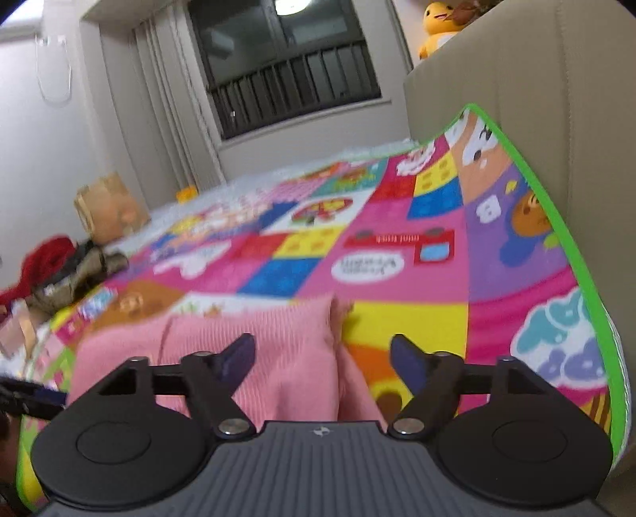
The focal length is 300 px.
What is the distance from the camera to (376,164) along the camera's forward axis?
2.510 ft

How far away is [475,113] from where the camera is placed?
413 millimetres

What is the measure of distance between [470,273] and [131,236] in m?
1.36

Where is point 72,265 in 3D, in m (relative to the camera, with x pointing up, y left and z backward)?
(0.016, 1.090, -0.940)

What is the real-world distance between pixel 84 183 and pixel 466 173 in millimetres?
2147

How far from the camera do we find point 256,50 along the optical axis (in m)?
1.90

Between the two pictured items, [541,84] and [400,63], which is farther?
[400,63]

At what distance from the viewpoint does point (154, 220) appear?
1267 millimetres

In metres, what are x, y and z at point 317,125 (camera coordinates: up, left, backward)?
(1.108, 0.053, -2.099)

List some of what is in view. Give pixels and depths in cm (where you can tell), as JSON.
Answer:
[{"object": "yellow plush toy", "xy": [437, 24]}, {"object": "paper bag", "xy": [107, 207], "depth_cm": 108.0}]

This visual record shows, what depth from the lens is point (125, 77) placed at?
1.67m

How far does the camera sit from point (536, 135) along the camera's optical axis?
25.2 cm

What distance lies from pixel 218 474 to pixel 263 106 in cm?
259.1

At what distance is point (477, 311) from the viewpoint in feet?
0.76

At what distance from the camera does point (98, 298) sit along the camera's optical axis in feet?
1.74

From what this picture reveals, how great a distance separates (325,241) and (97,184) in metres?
1.24

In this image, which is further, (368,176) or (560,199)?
(368,176)

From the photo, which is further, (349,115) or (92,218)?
(349,115)
